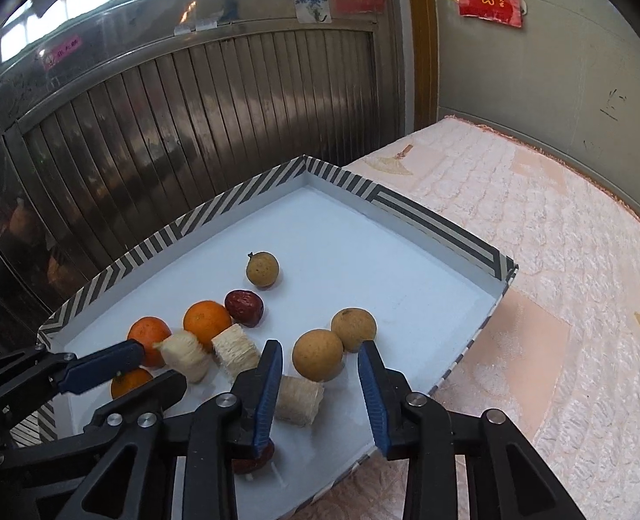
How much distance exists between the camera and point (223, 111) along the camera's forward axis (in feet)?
1.012

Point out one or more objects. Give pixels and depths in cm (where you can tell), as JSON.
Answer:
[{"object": "ribbed metal door", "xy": [183, 124], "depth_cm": 27.7}, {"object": "brown longan", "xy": [317, 355], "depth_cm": 12.6}, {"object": "pink quilted mattress", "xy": [554, 277]}]

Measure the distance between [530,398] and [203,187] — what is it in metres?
0.418

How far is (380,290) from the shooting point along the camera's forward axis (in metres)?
0.180

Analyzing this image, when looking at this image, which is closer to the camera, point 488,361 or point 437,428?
point 437,428

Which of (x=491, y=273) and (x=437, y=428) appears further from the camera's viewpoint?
(x=491, y=273)

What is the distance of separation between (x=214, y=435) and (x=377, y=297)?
13.9cm

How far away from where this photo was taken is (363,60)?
0.432 m

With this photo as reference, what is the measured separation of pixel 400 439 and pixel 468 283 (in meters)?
0.147

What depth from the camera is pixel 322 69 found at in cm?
38.3

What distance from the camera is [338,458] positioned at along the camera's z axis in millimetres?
107

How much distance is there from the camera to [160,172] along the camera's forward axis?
28.5 cm

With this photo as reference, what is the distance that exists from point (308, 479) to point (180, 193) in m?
0.349

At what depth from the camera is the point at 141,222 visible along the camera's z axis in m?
0.291

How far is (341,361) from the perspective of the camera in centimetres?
14.7

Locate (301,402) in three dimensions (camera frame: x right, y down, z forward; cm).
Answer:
(-0.8, 6.5, 11.0)

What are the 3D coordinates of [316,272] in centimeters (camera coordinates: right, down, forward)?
(-0.2, 0.9, 19.8)

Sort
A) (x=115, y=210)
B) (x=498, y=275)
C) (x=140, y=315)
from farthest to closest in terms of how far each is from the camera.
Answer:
(x=115, y=210) → (x=140, y=315) → (x=498, y=275)
